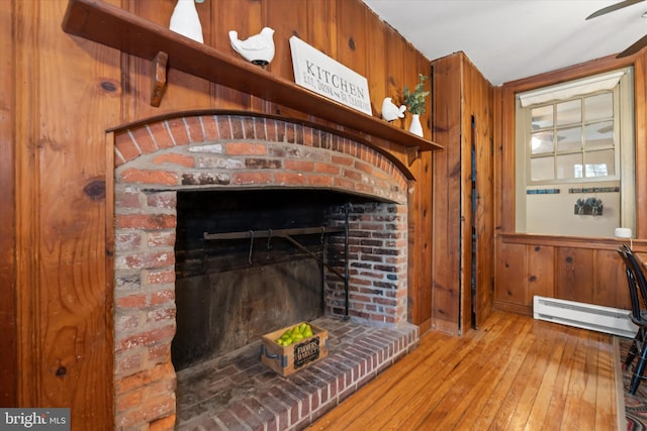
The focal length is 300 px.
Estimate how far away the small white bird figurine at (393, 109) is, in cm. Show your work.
Opposite edges: (381, 109), (406, 109)
Actual span ≈ 16.5 cm
Apparent span = 406 - 381 = 25 px
Depth = focal length * actual span / apparent span = 300 * 16.5 / 25 = 198.0 cm
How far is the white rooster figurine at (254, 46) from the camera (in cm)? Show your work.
Opposite edges: (231, 46), (274, 46)
Actual span ≈ 17.3 cm
Apparent span = 274 - 231 = 43 px
Depth = focal length * actual span / apparent span = 300 * 17.3 / 43 = 120.7 cm
